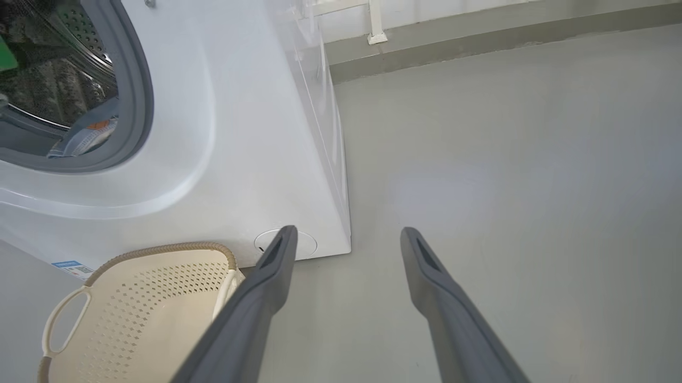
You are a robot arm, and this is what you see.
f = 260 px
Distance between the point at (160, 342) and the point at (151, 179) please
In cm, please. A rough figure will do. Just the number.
31

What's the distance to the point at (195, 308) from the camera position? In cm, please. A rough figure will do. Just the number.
46

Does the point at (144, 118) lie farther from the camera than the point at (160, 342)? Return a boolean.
false

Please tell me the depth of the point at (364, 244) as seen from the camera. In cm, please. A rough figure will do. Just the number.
47

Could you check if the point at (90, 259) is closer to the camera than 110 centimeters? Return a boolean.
true

